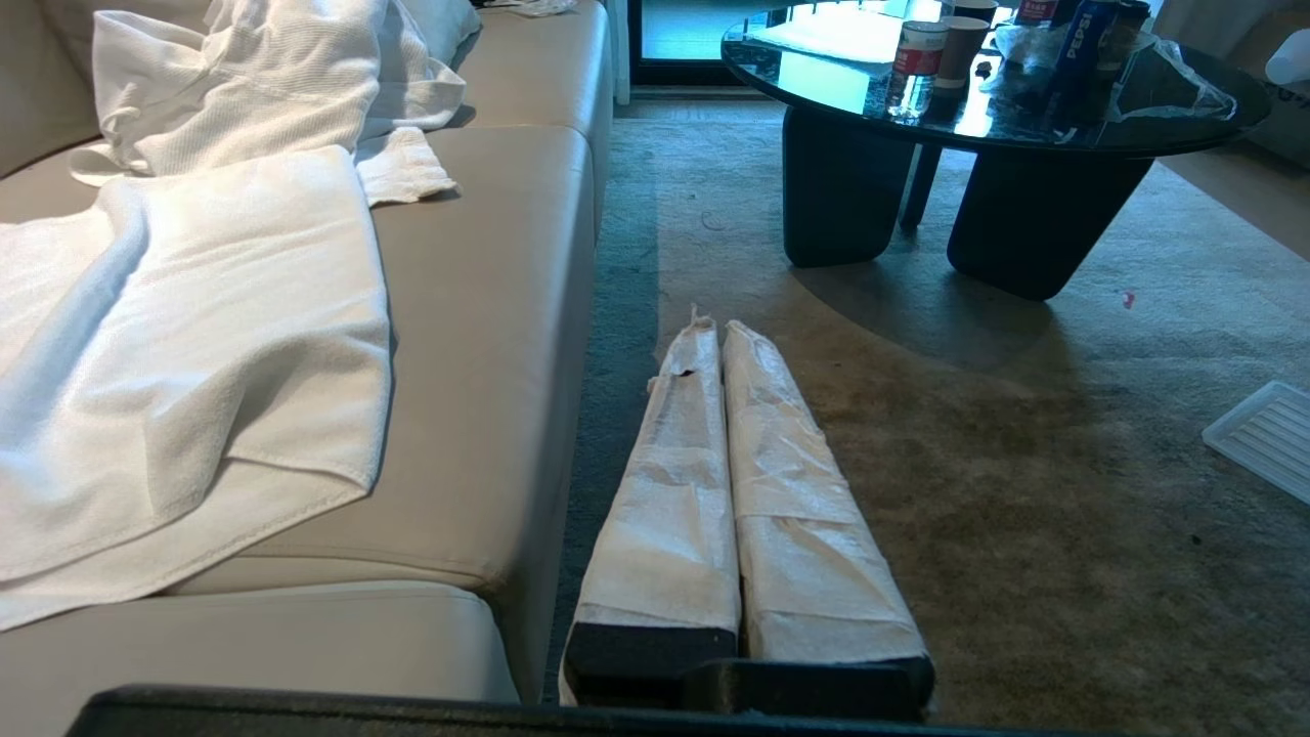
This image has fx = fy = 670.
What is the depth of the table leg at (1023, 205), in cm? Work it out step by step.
True size ≈ 27.2 cm
Edge pixels: (967, 185), (1101, 233)
Apparent size = √((1101 - 967)² + (233 - 185)²) = 142 px
Depth = focal length · true size / apparent size = 670 · 27.2 / 142 = 128.3 cm
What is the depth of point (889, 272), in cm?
152.9
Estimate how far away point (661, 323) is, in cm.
136.5
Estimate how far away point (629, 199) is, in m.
1.802
